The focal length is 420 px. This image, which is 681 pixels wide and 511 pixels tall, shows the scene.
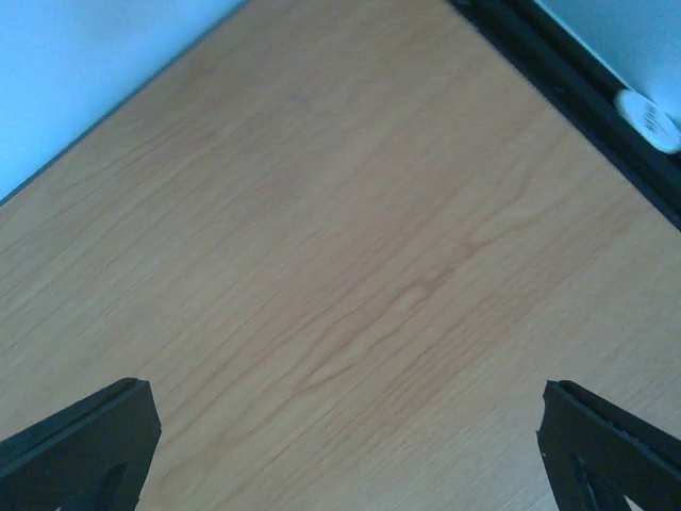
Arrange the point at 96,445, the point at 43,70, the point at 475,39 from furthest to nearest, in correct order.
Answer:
1. the point at 475,39
2. the point at 43,70
3. the point at 96,445

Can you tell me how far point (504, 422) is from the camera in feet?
0.689

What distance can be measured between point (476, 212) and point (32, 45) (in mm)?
231

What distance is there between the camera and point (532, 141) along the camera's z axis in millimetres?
226

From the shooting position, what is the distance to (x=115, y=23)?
212 mm

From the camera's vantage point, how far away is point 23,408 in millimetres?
230

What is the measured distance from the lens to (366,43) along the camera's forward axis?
0.241 metres

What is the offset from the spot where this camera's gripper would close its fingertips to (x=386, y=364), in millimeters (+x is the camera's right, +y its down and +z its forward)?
(23, 23, 122)

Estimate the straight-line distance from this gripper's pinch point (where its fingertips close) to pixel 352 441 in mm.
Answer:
135

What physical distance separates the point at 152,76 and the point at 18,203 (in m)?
0.111

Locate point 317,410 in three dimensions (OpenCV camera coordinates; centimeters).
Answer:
(-1.2, 8.1, 21.8)

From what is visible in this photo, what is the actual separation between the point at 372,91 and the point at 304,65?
4.3 cm

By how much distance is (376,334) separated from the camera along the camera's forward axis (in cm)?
22.0

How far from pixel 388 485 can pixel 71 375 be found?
0.600 feet

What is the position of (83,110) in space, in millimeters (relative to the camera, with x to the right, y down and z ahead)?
(-149, -84, 239)

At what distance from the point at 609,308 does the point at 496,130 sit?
11.1 centimetres

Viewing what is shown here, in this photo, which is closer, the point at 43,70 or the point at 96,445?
the point at 96,445

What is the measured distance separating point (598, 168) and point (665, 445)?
0.198 metres

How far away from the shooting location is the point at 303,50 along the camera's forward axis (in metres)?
0.244

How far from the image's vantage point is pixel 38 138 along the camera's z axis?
232mm

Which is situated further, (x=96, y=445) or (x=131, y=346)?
(x=131, y=346)

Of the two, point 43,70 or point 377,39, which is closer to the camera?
point 43,70

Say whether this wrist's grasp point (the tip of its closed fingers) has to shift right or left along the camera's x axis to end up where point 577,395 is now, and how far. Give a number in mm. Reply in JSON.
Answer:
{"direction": "right", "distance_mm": 45}

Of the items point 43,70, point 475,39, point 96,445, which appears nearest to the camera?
point 96,445

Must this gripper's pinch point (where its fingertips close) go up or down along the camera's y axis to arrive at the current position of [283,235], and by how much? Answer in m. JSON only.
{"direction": "up", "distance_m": 0.044}

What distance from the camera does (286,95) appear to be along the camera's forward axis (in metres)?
0.241

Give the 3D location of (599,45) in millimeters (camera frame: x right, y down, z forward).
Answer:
(160, -130, 255)
